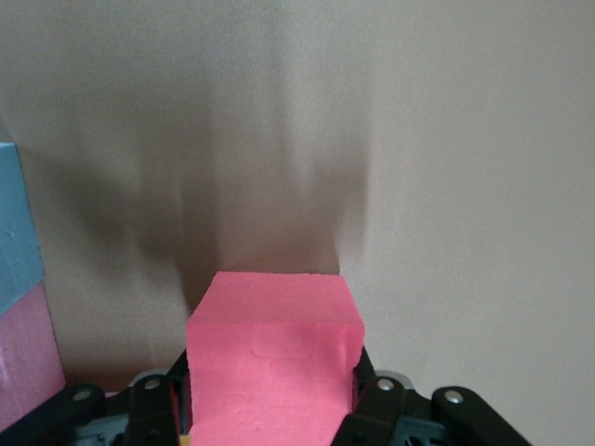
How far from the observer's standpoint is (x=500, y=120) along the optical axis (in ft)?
0.539

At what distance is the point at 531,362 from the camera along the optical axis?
0.217 m

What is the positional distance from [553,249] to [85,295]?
23.7 cm

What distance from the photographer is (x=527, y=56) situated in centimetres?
15.7

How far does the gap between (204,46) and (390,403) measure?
14.1 centimetres

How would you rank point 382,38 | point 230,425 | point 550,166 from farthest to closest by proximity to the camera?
point 550,166
point 382,38
point 230,425

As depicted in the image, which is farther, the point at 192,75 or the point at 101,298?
the point at 101,298

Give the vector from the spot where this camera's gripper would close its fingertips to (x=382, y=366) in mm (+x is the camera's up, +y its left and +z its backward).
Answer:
(-16, -56, -38)

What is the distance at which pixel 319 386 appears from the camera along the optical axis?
0.123 meters

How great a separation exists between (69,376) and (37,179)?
3.92 inches

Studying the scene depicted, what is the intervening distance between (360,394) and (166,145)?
120 millimetres

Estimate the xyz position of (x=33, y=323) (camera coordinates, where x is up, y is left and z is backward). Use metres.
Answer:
(-0.042, 0.115, -0.154)

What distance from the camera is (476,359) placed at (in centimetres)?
21.0

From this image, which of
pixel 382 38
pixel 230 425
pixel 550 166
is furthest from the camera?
pixel 550 166

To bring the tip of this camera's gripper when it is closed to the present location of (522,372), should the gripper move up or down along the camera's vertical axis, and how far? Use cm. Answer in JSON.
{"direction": "down", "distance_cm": 2.7}

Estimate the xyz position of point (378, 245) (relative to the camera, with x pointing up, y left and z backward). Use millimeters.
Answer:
(-9, -38, -177)

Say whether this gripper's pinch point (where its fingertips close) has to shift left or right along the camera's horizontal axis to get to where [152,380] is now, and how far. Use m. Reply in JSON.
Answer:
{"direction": "left", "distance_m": 0.037}

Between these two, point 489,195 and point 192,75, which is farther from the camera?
point 489,195

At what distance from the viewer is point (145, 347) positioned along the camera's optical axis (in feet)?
0.582

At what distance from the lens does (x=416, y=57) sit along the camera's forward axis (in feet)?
0.493

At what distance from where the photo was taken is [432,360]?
205 millimetres

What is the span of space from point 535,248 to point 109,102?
0.215m

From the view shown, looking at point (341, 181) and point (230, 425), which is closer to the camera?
point (230, 425)

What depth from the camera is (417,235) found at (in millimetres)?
178

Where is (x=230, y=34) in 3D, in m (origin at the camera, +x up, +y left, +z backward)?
(0.074, 0.027, -0.138)

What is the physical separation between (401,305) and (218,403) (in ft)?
0.353

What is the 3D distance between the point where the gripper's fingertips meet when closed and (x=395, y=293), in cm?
7.0
